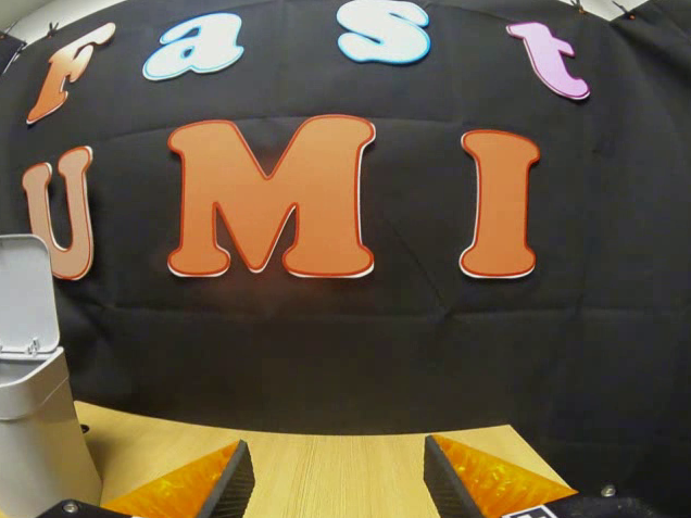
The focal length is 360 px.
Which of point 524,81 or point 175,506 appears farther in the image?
point 524,81

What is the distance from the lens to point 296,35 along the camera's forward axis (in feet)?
1.841

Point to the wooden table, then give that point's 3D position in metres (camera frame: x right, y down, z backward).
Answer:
[366,497], at (0.042, 0.432, -0.434)

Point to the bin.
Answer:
[2,432]

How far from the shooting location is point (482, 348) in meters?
0.601

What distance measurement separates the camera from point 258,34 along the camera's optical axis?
0.562m

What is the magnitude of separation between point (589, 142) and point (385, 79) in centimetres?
44.5

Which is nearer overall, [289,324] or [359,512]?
[359,512]

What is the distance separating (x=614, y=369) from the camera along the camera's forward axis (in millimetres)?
586

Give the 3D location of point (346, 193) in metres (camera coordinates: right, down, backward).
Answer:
(0.002, -0.122, -0.562)

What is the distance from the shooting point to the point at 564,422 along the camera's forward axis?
0.613 m

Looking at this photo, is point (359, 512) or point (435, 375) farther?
point (435, 375)

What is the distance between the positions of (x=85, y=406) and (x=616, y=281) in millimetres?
1298

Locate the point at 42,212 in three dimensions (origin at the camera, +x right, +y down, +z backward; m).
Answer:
(-0.665, -0.141, -0.549)

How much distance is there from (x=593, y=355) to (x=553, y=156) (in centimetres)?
47.7

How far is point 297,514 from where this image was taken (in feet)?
1.258

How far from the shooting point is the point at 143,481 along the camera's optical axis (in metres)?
0.401

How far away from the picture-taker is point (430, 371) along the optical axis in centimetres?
60.9

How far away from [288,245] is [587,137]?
666 mm
